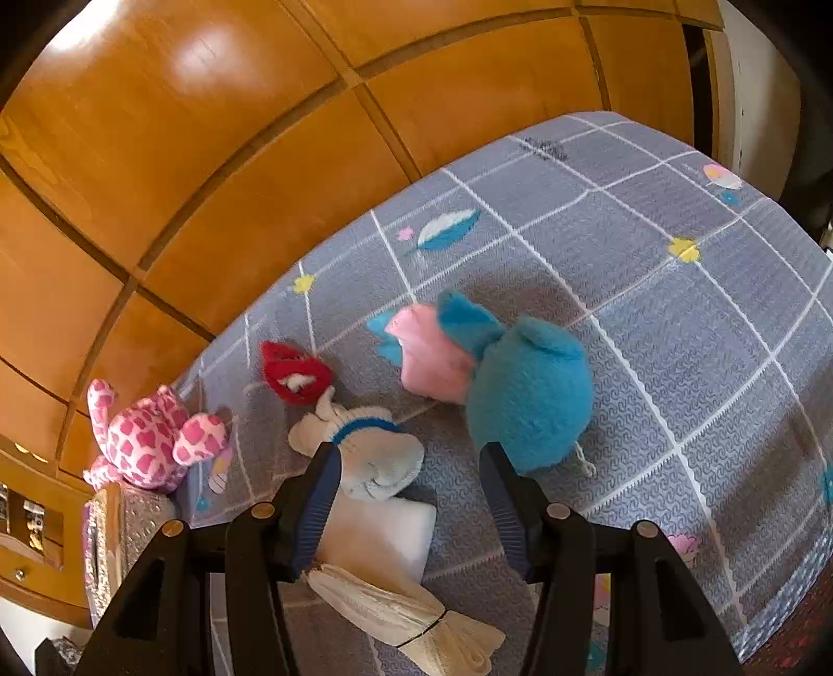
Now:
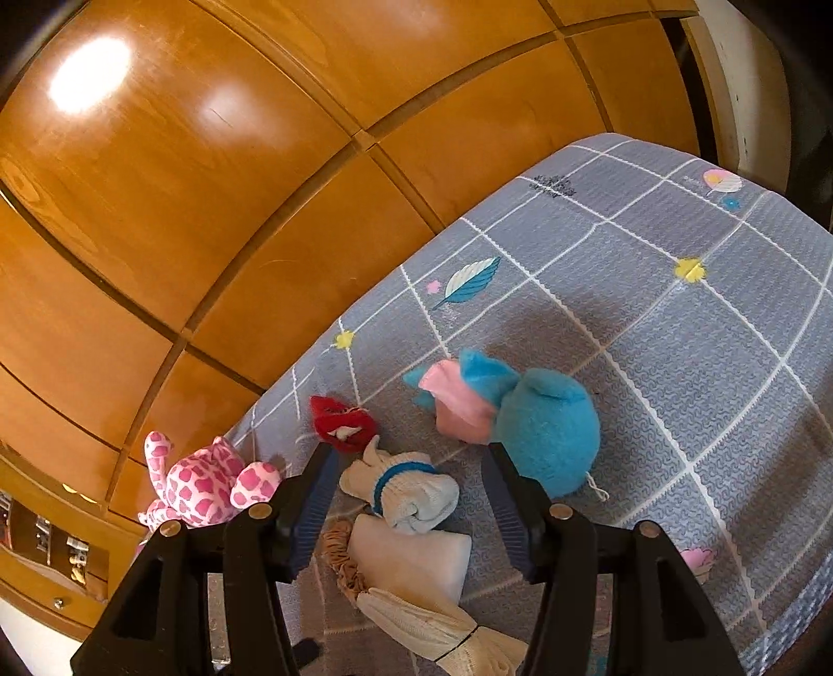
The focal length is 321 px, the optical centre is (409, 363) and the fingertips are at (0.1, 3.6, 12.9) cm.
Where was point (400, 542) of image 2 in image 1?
[355, 509]
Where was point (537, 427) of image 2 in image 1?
[529, 384]
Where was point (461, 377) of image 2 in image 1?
[436, 323]
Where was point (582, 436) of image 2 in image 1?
[578, 399]
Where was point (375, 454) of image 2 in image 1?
[330, 408]
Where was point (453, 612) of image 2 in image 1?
[418, 595]
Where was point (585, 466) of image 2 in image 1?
[575, 435]
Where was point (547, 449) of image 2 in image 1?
[539, 411]
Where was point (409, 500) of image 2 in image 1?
[369, 462]
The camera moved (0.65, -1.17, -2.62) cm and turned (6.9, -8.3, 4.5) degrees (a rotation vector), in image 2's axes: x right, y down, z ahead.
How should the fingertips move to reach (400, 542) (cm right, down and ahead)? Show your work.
In image 1: (355, 509)
Lens distortion: too large to triangulate
Estimated depth ≈ 19.5 cm
Right of the camera ≈ -0.6 cm
Down from the camera ≈ 12.3 cm
Offset = (right, down, depth) − fingertips = (-0.6, 12.3, 19.5) − (0.1, 3.6, 12.9) = (-0.7, 8.7, 6.6) cm
Would the fingertips close on that exact spot? no
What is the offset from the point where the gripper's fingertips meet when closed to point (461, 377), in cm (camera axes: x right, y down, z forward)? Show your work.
In image 1: (436, 323)
Lens distortion: small
With the camera's turn undone = (436, 323) rotated by (-6.9, 8.3, -4.5) degrees = (482, 358)
Shift in x = 482 − 461 = 21 px
Pixels from centre = 482 − 409 = 73 px
Depth = (focal length × move right − pixels from centre × move ahead) / shift = (321 × 0.65 − 73 × (-2.62)) / 21 = (208.65 − (-191.26)) / 21 = 399.91 / 21 = 19.0 cm
Right of the camera = (x − centre x) × depth / focal length = (461 − 409) × 19.0 / 321 = 3.1 cm
Down from the camera = (y − centre y) × depth / focal length = (377 − 363) × 19.0 / 321 = 0.8 cm
Offset = (right, down, depth) − fingertips = (3.1, 0.8, 19.0) − (0.1, 3.6, 12.9) = (3.0, -2.8, 6.1) cm
Would the fingertips close on that exact spot? no
